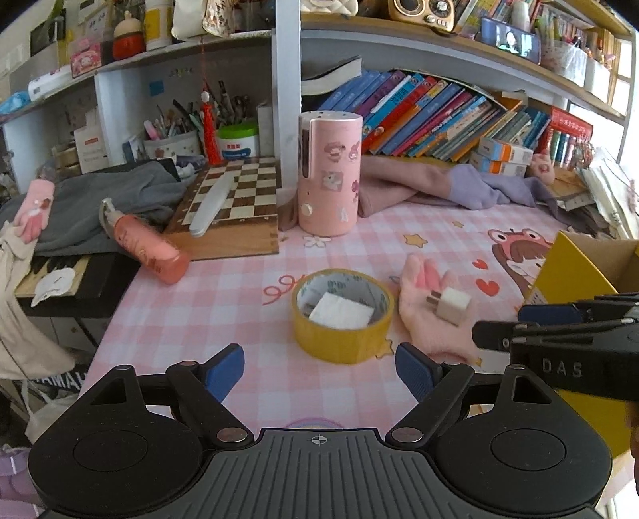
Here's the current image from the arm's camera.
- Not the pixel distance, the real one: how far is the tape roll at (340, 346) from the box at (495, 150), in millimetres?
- It comes to 553 mm.
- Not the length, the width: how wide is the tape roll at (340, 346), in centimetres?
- The tape roll at (340, 346): about 8.4 cm.
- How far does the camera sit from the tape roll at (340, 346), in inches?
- 9.3 in.
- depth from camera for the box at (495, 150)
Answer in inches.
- About 20.2 in.
